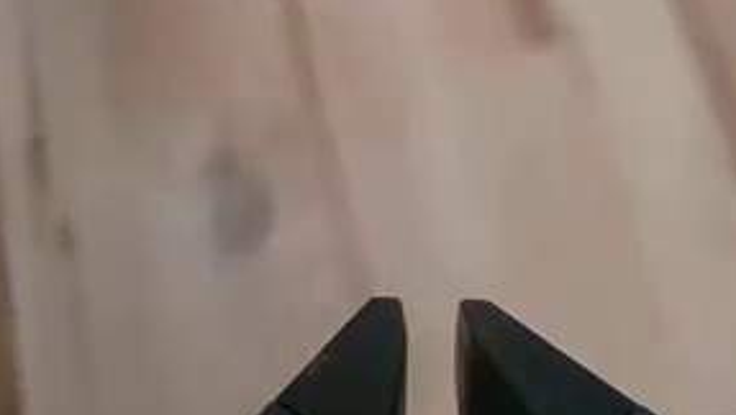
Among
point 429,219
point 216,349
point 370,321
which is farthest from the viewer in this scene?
point 429,219

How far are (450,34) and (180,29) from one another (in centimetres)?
8.8

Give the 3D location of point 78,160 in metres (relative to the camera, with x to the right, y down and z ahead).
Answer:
(-0.086, -0.014, 0.246)

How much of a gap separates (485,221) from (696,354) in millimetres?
75

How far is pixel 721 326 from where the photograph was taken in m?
0.256

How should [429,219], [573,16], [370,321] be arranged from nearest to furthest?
[370,321]
[429,219]
[573,16]

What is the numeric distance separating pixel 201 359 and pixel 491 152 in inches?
4.29

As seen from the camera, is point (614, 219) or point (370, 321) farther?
point (614, 219)

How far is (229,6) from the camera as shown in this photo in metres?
0.268

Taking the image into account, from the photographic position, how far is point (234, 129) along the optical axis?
0.837ft

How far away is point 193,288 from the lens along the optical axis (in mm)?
239

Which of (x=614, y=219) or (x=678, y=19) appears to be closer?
(x=614, y=219)

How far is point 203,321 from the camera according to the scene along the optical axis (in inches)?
9.30

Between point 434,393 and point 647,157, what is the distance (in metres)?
0.105

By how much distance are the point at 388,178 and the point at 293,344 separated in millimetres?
59

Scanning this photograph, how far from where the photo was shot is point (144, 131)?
0.824 feet

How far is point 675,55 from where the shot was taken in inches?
11.21

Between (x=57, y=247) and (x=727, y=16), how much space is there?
23.7 cm

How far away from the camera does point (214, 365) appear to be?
0.233 metres

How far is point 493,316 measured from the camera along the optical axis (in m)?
0.100

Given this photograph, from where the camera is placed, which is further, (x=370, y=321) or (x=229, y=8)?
(x=229, y=8)

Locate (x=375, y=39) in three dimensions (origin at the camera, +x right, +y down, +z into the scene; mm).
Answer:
(3, -55, 271)

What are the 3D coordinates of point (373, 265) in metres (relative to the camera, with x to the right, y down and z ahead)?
(0.002, 0.017, 0.247)
